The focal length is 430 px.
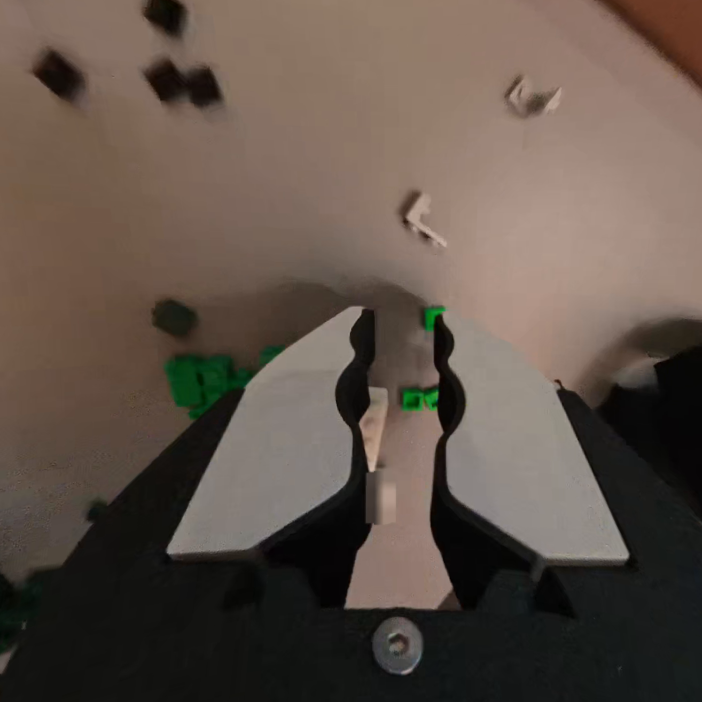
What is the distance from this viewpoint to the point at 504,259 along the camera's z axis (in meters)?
0.148

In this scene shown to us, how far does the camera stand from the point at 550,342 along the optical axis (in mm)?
159

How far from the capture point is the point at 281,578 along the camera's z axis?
2.37 inches

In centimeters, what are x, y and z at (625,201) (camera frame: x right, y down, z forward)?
(9.8, -5.3, 14.0)

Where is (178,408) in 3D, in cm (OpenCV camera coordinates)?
(-6.1, 2.1, 16.9)

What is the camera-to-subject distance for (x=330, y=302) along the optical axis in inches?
6.06

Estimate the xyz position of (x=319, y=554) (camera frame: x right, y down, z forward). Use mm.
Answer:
(-4, 33, 71)

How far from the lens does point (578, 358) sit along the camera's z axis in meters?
0.161

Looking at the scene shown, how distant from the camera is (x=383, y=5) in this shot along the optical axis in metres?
0.122

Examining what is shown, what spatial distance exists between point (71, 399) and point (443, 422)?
13.3cm

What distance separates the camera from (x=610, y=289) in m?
0.151

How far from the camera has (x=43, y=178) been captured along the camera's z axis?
141 millimetres

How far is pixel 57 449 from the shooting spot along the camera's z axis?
6.87 inches
